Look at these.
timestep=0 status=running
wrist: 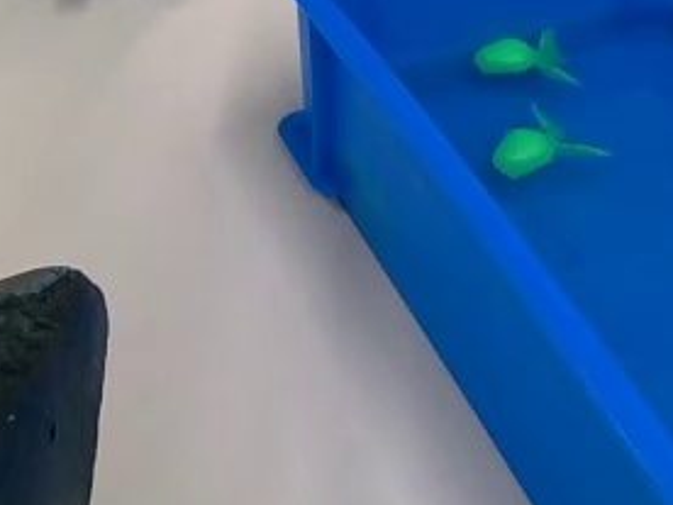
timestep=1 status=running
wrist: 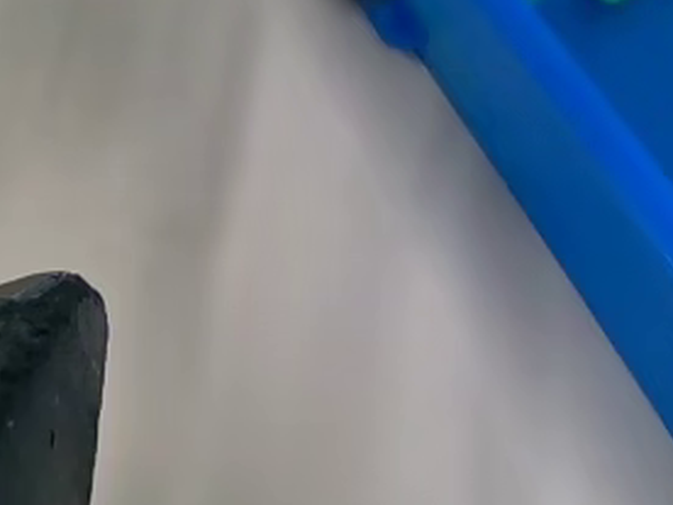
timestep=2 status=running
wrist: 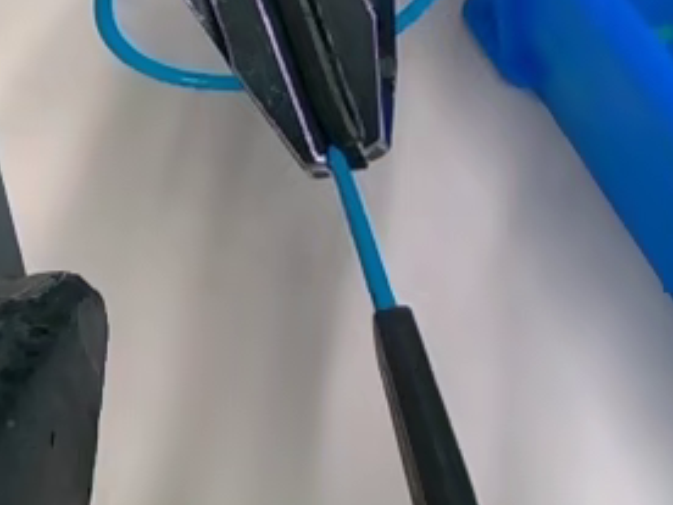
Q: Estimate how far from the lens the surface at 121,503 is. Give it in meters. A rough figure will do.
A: 0.27 metres
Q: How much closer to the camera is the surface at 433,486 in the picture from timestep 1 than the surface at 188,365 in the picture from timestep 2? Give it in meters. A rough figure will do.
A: 0.06 metres
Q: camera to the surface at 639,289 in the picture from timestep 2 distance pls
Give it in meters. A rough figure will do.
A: 0.26 metres
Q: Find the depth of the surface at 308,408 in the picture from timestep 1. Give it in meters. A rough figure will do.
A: 0.25 metres
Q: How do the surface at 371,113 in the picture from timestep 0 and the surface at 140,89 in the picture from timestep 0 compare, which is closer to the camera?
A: the surface at 371,113 in the picture from timestep 0
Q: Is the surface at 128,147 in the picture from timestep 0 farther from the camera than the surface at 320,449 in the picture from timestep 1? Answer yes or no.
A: yes
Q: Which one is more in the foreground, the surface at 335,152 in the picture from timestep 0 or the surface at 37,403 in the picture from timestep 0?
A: the surface at 37,403 in the picture from timestep 0
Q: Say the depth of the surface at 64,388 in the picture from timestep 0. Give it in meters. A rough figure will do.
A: 0.08 metres
